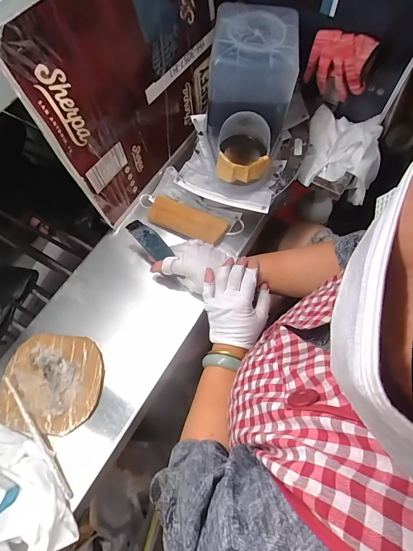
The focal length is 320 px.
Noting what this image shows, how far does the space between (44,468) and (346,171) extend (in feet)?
2.246

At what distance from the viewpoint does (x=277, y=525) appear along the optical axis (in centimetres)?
17.7

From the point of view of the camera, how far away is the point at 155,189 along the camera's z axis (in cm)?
63.0

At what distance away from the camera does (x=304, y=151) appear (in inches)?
23.34

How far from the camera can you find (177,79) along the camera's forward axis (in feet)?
1.778

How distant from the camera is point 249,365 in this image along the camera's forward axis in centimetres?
35.0

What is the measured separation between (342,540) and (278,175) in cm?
51.5

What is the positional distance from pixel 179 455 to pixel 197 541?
131mm

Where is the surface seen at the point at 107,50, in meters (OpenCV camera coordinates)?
(-0.131, -0.296, 0.416)

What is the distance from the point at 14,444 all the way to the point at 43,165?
567 mm

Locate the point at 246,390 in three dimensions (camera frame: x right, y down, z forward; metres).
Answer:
(0.040, 0.116, 0.318)

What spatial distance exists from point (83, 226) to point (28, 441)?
37.4 cm

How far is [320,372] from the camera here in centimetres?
24.6

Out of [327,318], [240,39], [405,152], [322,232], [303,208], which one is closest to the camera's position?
[327,318]

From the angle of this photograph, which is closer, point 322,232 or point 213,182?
point 213,182

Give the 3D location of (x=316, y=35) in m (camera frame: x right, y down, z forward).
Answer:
(0.183, -0.400, 0.526)

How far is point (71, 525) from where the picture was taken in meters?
0.408

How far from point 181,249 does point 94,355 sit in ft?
0.713

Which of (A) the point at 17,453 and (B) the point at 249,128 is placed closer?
(A) the point at 17,453

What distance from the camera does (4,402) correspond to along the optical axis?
0.473m

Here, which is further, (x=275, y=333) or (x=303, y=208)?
(x=303, y=208)

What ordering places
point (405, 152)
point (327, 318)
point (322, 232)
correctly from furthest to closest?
point (405, 152) > point (322, 232) > point (327, 318)

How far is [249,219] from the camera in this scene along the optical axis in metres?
0.614
